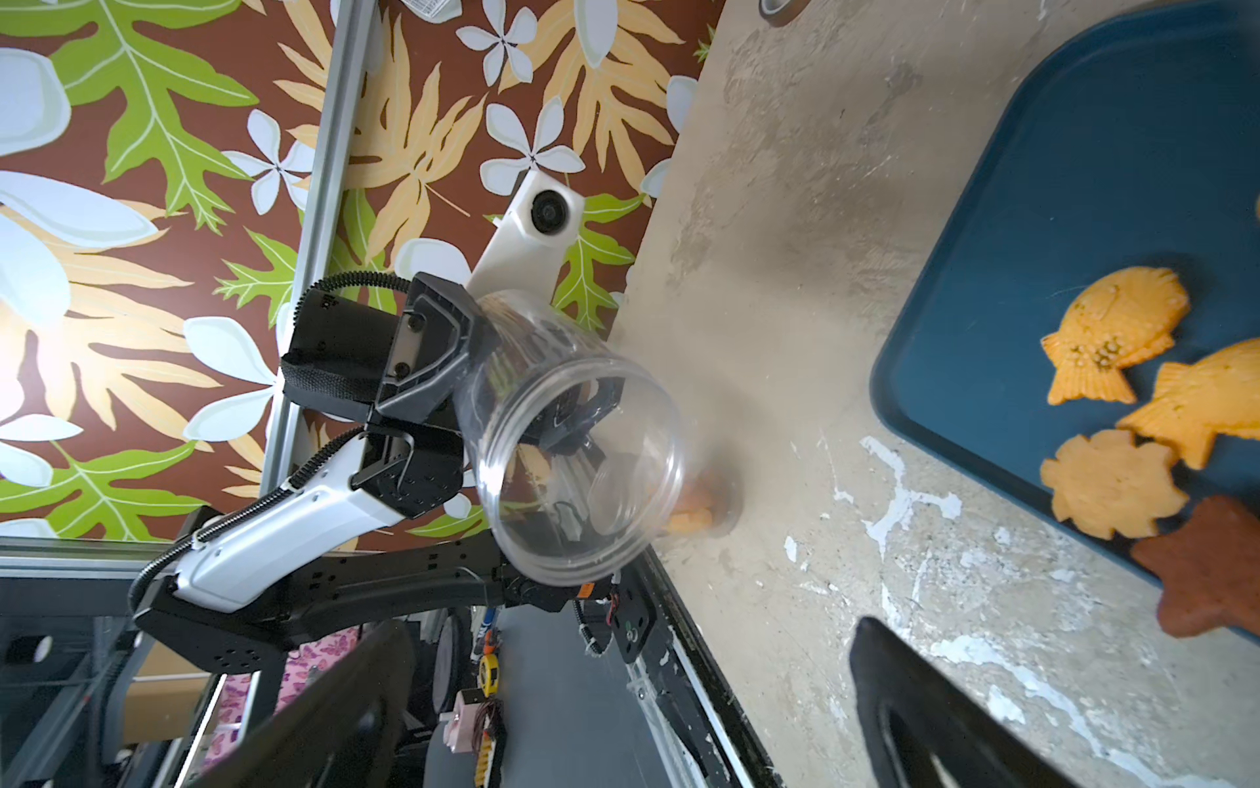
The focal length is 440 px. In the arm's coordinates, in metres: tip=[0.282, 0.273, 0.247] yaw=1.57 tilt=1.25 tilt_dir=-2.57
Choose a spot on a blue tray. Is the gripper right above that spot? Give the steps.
Blue tray: at (1117, 173)
Where the gripper would land: (1067, 641)
Offset right in the picture: about 0.090 m
Offset up in the picture: about 0.192 m
Picture right, in the arm's axes = (cos(yaw), sin(yaw)) = (cos(1.57), sin(1.57)) = (0.001, 1.000)
Picture up, in the arm's axes = (-sin(yaw), cos(yaw)) = (-1.000, 0.001)
Move = offset right * picture right + offset up * picture up = 0.090 * (0.001, 1.000) + 0.192 * (-1.000, 0.001) = (-0.192, 0.090) m
New position = tip + move = (0.282, 0.273) + (-0.192, 0.090) = (0.090, 0.363) m
Distance to move = sqrt((-0.192)^2 + 0.090^2) = 0.212 m
Lined up (within 0.02 m)? 0.212 >= 0.02, so no
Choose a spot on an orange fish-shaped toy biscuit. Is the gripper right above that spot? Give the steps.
Orange fish-shaped toy biscuit: at (1122, 318)
Where the gripper would land: (1067, 641)
Offset right in the picture: about 0.068 m
Offset up in the picture: about 0.120 m
Picture right, in the arm's axes = (cos(yaw), sin(yaw)) = (cos(1.57), sin(1.57)) = (0.001, 1.000)
Picture up, in the arm's axes = (-sin(yaw), cos(yaw)) = (-1.000, 0.001)
Move = offset right * picture right + offset up * picture up = 0.068 * (0.001, 1.000) + 0.120 * (-1.000, 0.001) = (-0.120, 0.068) m
New position = tip + move = (0.282, 0.273) + (-0.120, 0.068) = (0.162, 0.341) m
Distance to move = sqrt((-0.120)^2 + 0.068^2) = 0.138 m
Lined up (within 0.02 m)? 0.138 >= 0.02, so no
